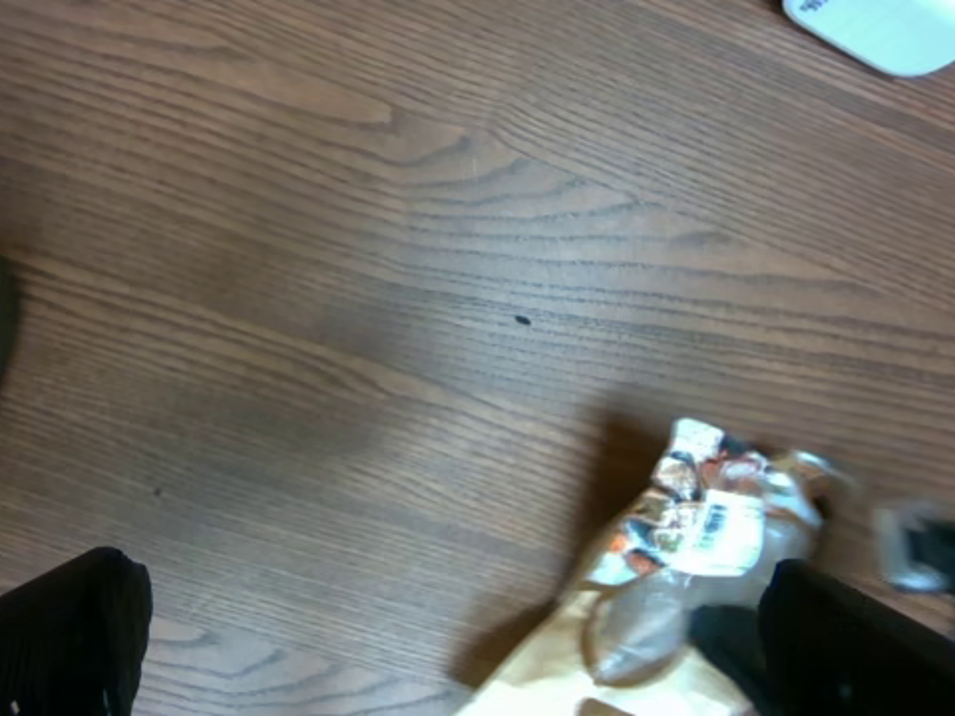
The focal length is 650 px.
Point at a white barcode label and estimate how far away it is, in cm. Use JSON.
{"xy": [719, 553], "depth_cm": 33.5}
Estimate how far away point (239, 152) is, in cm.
31.1
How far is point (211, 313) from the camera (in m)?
0.319
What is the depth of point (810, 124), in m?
0.339
